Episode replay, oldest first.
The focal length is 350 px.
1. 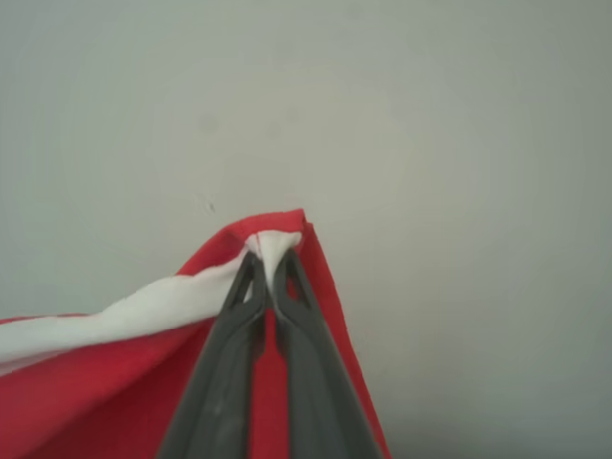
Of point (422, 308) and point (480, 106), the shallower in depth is point (480, 106).
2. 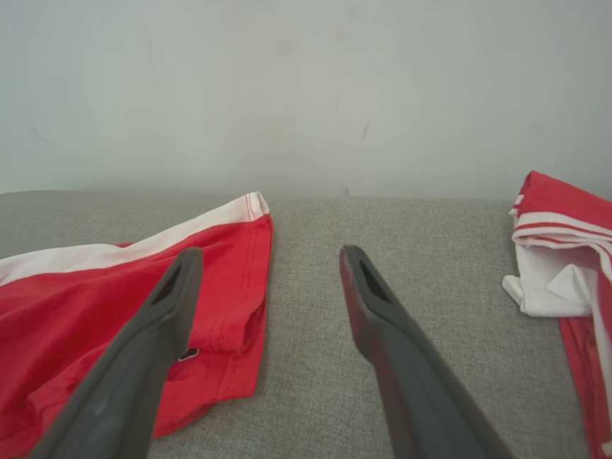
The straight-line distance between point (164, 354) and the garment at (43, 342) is 152 millimeters.
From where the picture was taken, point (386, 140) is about 393 millimeters away.
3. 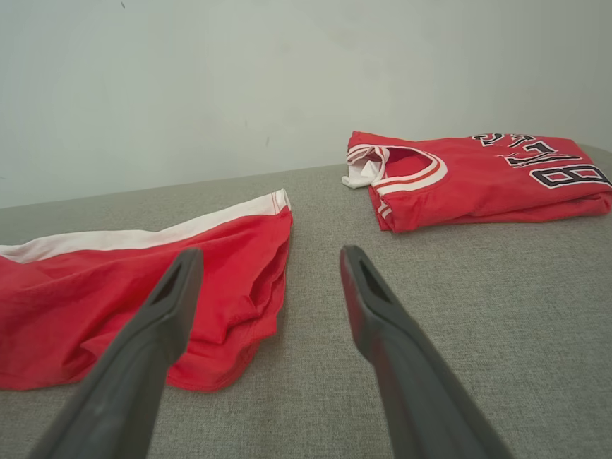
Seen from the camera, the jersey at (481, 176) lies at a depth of 297 millimeters.
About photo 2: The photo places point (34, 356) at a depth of 168 millimeters.
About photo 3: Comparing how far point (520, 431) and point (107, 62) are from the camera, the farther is point (107, 62).
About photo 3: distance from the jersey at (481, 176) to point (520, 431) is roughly 195 millimeters
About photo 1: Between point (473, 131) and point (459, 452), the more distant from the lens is point (459, 452).
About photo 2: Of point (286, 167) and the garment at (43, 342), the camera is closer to the garment at (43, 342).
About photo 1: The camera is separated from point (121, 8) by 343 millimeters.
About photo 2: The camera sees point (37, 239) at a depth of 282 millimeters.
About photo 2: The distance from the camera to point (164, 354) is 75 millimeters.
